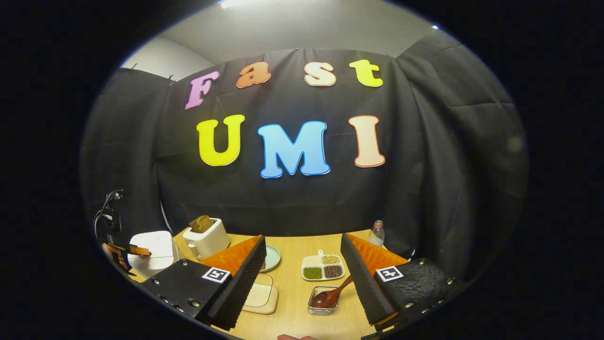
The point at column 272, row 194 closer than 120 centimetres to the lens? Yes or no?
yes
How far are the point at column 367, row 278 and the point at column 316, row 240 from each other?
The distance is about 67.1 centimetres.
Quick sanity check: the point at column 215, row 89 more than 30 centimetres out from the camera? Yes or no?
yes
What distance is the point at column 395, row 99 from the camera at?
Estimated at 69.7 centimetres.
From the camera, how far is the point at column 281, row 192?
Depth: 74.6 centimetres.
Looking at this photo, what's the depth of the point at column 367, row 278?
That's 6.4 centimetres.
